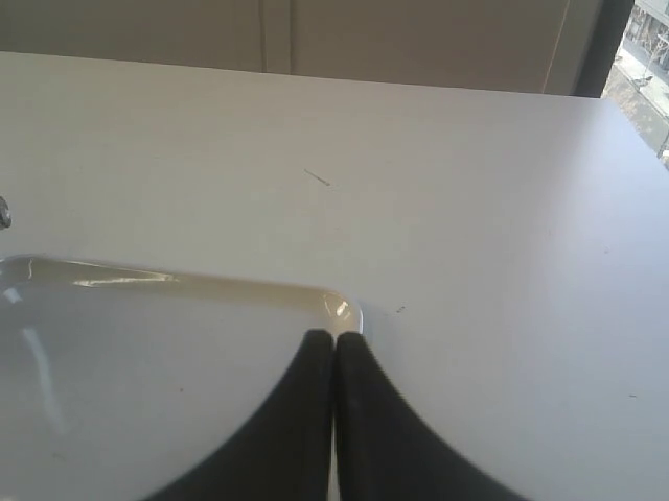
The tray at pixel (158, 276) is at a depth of 15 inches.
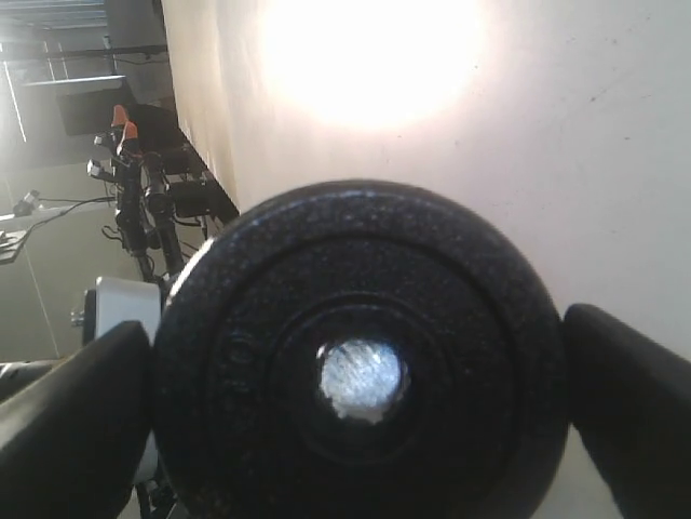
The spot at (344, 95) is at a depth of 18 inches.
